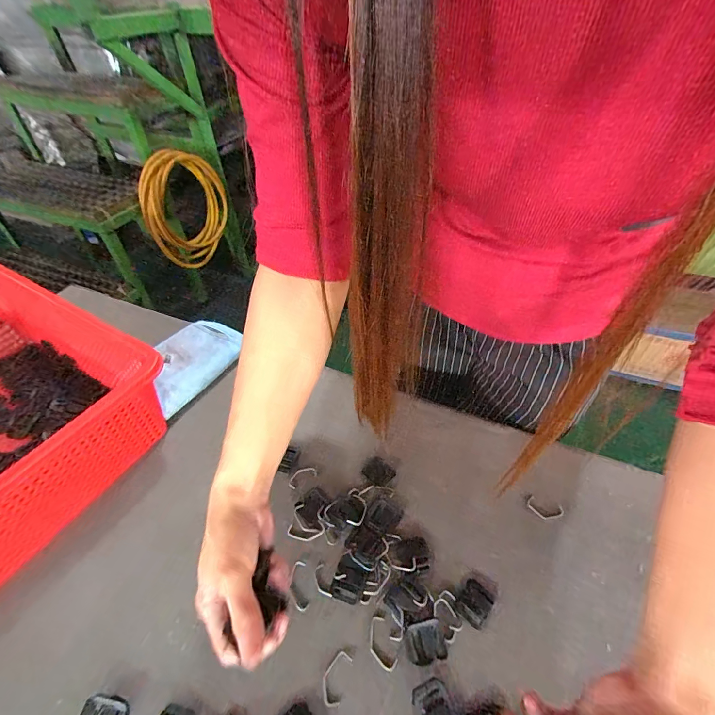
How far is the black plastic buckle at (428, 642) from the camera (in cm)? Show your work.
Edge pixels: (418, 622), (430, 664)
Real size: about 3.8 cm
Apparent size = sqrt((430 - 418)^2 + (664 - 622)^2) = 44 px
Focal length: about 370 px
Depth = focal length * real size / apparent size = 370 * 3.8 / 44 = 32.0 cm
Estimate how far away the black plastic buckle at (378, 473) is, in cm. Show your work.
Edge pixels: (360, 471), (396, 471)
Real size: about 4.3 cm
Apparent size = 396 - 360 = 36 px
Depth = focal length * real size / apparent size = 370 * 4.3 / 36 = 44.2 cm
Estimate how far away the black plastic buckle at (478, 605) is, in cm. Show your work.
Edge pixels: (487, 582), (463, 619)
Real size: about 4.1 cm
Apparent size = sqrt((487 - 463)^2 + (619 - 582)^2) = 44 px
Depth = focal length * real size / apparent size = 370 * 4.1 / 44 = 34.5 cm
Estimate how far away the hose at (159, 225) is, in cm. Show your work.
Edge pixels: (182, 151), (182, 268)
Real size: about 43.3 cm
Apparent size = 268 - 151 = 117 px
Depth = focal length * real size / apparent size = 370 * 43.3 / 117 = 136.9 cm
